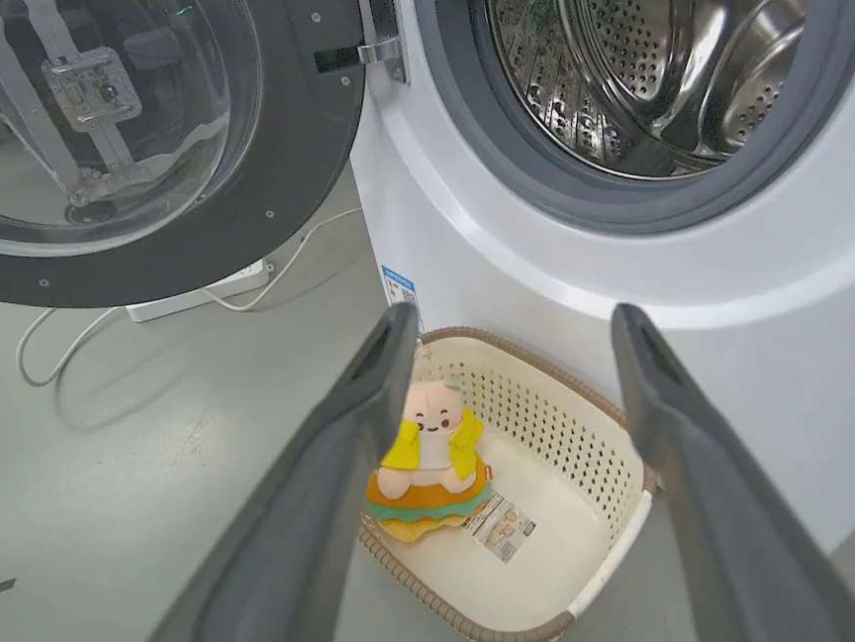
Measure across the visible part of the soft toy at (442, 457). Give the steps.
Physical size: about 15.1 cm
Edge pixels: (407, 540), (464, 406)
Size in pixels = sqrt((464 - 407)^2 + (540 - 406)^2) = 146 px
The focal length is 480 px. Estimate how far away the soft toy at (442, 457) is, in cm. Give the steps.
Distance from the camera = focal length * physical size / size in pixels = 480 * 15.1 / 146 = 49.6 cm
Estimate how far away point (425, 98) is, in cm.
47.6
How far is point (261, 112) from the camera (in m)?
0.420
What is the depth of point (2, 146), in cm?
35.7
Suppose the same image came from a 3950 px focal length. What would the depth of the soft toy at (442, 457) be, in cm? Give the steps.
Distance from the camera = focal length * physical size / size in pixels = 3950 * 15.1 / 146 = 408.5 cm
